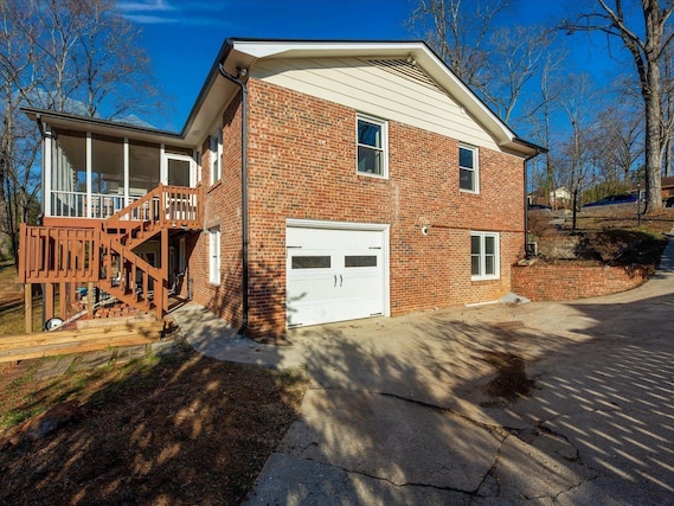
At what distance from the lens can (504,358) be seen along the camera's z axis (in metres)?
5.65

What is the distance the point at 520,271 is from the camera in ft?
37.8

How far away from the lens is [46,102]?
22250 millimetres

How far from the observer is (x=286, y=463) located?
294cm

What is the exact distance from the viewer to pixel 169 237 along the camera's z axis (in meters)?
13.8

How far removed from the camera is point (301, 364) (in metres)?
5.32

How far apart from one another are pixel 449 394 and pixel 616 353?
3230 mm

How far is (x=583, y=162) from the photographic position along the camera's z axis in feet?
119

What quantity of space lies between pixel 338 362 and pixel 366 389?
3.38ft

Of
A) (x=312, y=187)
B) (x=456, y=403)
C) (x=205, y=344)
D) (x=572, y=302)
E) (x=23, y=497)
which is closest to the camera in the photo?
(x=23, y=497)

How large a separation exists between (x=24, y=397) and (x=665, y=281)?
15.2 meters

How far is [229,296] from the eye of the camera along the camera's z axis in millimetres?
7733

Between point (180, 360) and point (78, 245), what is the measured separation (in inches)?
176

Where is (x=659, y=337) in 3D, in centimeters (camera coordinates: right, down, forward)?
(577, 150, 603)

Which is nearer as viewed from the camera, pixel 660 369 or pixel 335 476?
pixel 335 476

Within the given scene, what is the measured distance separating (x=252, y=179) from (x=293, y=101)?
2.03 metres

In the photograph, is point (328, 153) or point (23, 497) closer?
point (23, 497)

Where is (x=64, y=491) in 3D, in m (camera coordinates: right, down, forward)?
(-2.04, 1.78, 2.57)

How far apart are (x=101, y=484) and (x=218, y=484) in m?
0.89

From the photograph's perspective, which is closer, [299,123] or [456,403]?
[456,403]

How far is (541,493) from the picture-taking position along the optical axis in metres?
2.56

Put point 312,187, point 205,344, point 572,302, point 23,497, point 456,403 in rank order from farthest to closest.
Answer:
point 572,302 > point 312,187 > point 205,344 > point 456,403 > point 23,497

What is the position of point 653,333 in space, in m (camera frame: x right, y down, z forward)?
(5.87, 1.49, 6.25)
